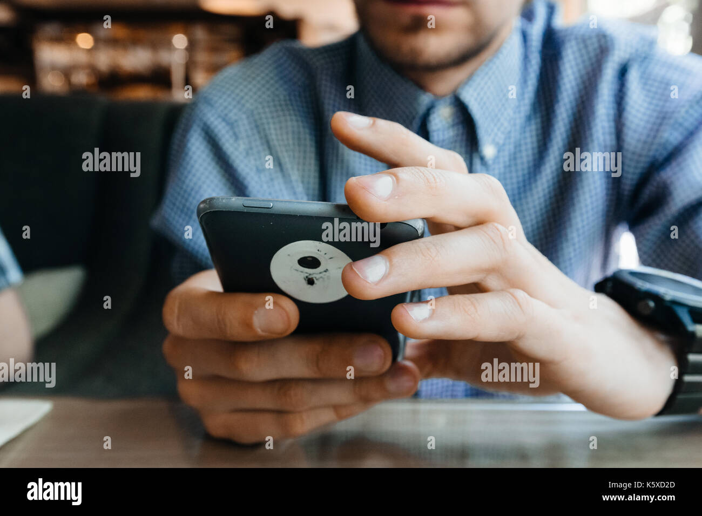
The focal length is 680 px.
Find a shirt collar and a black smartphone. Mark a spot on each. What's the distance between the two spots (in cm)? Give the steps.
Shirt collar: at (471, 92), depth ≈ 38.3 cm
Black smartphone: at (304, 258), depth ≈ 22.4 cm
Gap in the image plane ≈ 12.6 cm
Depth gap = 38.3 - 22.4 = 15.9 cm
Distance = √(gap in the image plane² + depth gap²) = √(12.6² + 15.9²) = 20.3 cm
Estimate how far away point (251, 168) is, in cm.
38.7
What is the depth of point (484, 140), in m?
0.386
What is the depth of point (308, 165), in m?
0.397
